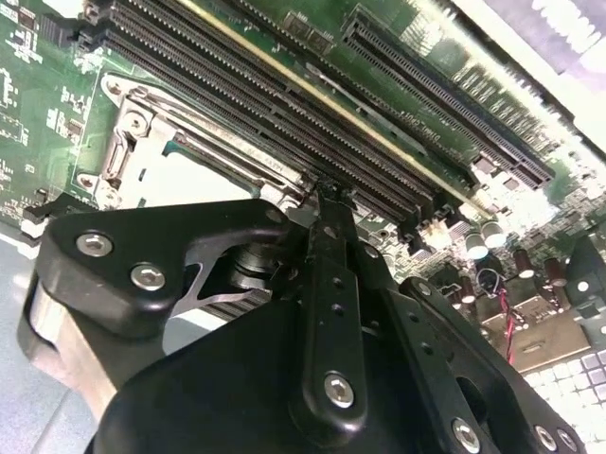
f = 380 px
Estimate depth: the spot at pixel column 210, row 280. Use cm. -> About 10.4 cm from the camera.
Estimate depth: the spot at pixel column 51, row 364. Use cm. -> About 7.7 cm from the camera.
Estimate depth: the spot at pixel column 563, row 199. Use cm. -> About 14.8 cm from the camera.
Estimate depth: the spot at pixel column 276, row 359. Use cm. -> About 7.1 cm from the camera.
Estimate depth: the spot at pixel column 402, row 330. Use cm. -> About 8.4 cm from the camera.
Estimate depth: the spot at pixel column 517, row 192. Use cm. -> About 14.8 cm from the camera.
